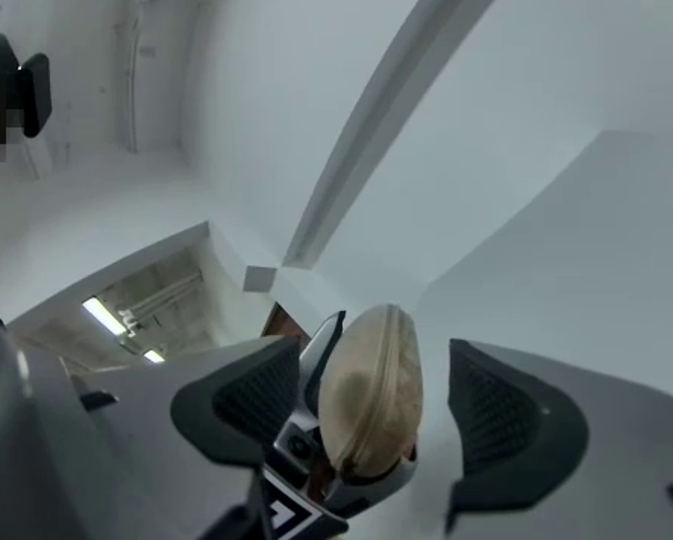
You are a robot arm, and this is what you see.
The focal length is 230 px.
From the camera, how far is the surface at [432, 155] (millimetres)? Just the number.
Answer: 798
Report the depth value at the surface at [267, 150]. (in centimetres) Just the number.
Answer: 116.6
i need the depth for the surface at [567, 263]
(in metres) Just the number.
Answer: 0.332
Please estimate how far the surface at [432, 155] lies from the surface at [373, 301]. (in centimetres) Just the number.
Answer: 95.8
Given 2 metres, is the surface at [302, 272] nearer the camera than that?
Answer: yes
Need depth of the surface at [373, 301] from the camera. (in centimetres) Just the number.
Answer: 147.4
